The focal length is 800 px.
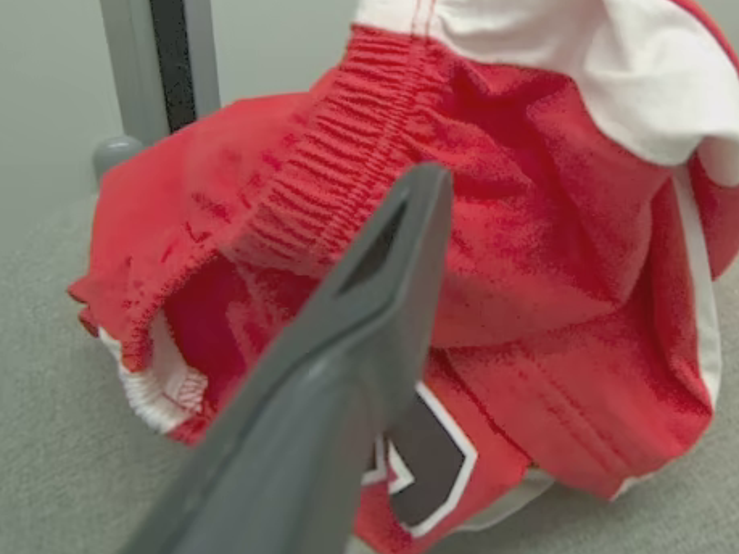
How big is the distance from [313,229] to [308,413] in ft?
0.321

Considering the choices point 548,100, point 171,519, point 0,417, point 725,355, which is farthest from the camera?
point 0,417

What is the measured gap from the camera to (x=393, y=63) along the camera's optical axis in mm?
172

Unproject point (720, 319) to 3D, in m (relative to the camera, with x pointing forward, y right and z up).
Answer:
(0.297, 0.135, -0.020)

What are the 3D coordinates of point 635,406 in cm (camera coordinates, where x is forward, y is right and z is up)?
(20.3, 6.7, -3.5)

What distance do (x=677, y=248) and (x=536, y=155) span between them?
41 mm

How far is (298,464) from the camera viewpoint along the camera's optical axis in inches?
2.88

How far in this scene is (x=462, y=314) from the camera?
0.602 ft

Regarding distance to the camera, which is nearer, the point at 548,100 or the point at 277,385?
the point at 277,385

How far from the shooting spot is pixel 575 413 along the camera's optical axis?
7.90 inches

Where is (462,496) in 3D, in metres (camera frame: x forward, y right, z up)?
(0.197, 0.022, -0.051)

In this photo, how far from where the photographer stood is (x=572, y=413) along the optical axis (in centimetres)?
20.0

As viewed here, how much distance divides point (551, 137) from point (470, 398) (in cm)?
6.9

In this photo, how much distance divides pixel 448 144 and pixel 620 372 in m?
0.078

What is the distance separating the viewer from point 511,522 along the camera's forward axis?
0.244 meters

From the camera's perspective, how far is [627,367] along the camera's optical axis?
8.01 inches

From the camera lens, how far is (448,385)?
0.201m

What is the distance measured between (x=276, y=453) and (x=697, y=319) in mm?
151

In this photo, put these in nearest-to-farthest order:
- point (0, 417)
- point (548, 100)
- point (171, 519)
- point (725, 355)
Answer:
point (171, 519) → point (548, 100) → point (725, 355) → point (0, 417)

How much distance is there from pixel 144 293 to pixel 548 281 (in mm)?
107

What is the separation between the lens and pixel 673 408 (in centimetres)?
20.8

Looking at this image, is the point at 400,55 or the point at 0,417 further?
the point at 0,417
